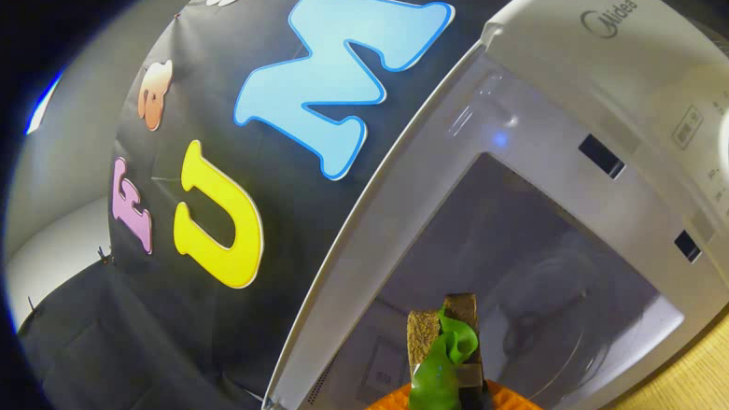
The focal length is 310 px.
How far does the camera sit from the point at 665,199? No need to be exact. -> 79 mm
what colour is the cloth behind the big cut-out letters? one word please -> black
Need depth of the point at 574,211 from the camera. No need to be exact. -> 101 mm
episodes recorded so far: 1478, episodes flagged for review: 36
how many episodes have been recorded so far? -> 1478 episodes
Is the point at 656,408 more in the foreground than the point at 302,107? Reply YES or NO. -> YES
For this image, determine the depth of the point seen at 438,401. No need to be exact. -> 82 mm
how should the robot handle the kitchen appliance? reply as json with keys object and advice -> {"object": "microwave", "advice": "move slowly around the opening and avoid bumping the frame or the control panel"}
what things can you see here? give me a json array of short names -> ["white microwave", "large light blue letter", "yellow letter u", "pink letter", "orange letter", "black cloth backdrop", "brown blocks with green material", "wooden surface"]
